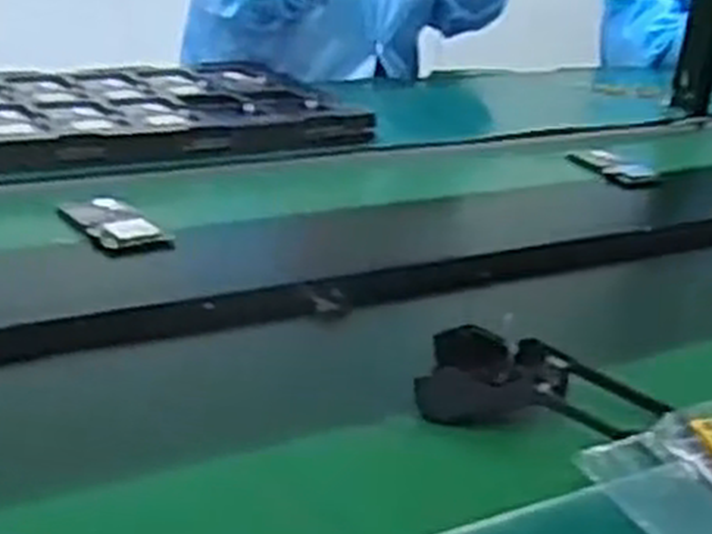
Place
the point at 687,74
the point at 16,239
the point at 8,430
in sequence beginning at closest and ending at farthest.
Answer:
the point at 8,430, the point at 16,239, the point at 687,74

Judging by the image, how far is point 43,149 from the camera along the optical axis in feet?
3.669

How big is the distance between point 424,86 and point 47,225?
3.117 ft

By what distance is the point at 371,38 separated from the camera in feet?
5.534

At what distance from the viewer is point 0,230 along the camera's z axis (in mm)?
964

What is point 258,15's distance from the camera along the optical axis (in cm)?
154.7

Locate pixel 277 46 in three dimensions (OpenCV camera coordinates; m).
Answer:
(-0.120, -0.334, 1.675)

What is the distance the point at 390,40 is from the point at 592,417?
3.774 ft

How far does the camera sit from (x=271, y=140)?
119.9 cm

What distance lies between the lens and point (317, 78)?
1.677 m

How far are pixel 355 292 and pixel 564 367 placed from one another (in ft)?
0.671

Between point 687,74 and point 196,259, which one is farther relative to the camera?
point 687,74

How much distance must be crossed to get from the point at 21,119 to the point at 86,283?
1.095 feet

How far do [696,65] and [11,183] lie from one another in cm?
95.3

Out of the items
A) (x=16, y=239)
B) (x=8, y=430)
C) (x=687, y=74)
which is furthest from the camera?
(x=687, y=74)

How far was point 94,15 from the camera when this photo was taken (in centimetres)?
269.3

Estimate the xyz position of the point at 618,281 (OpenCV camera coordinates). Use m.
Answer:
(0.317, 0.018, 1.294)

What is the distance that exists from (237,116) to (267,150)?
100 mm

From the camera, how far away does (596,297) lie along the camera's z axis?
1.308 meters

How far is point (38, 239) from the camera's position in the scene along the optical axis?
0.958 m

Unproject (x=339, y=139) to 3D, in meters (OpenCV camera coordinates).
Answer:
(-0.019, -0.144, 1.235)
